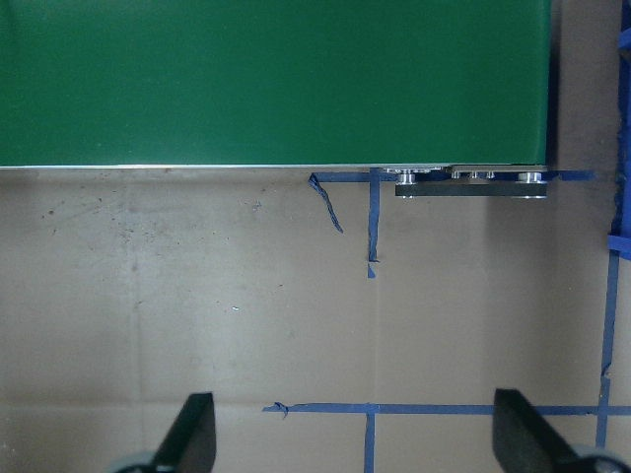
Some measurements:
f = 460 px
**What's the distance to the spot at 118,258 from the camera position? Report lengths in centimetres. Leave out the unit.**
47.0

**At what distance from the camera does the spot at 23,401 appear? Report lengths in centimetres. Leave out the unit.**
48.9

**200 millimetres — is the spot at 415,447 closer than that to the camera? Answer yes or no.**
No.

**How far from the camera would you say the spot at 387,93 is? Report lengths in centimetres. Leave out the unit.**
37.7

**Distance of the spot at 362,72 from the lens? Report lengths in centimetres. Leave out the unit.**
37.6

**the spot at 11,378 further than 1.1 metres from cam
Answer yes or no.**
No.

